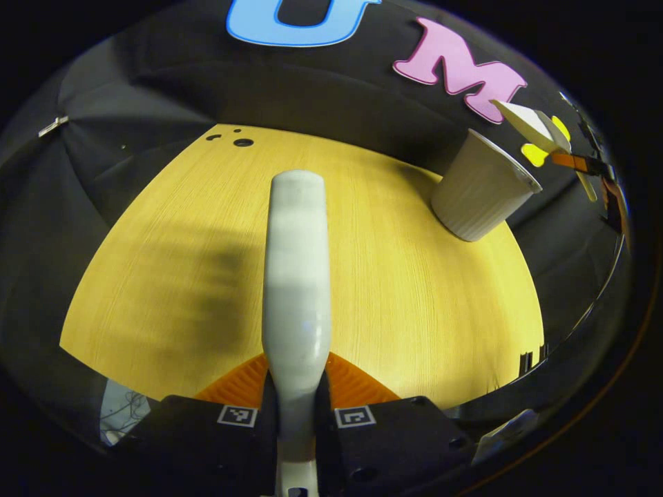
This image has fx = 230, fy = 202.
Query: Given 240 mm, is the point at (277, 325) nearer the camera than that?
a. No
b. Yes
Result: b. Yes
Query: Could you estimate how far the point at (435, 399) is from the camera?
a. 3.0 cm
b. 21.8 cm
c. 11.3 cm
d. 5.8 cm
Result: b. 21.8 cm
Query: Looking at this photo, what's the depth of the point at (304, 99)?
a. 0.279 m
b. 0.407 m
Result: b. 0.407 m
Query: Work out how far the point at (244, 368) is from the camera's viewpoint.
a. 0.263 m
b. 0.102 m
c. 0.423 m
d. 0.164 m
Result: b. 0.102 m
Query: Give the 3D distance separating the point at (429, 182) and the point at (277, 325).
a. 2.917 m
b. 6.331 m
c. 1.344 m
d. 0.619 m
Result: d. 0.619 m
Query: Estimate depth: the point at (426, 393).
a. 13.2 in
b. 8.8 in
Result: b. 8.8 in
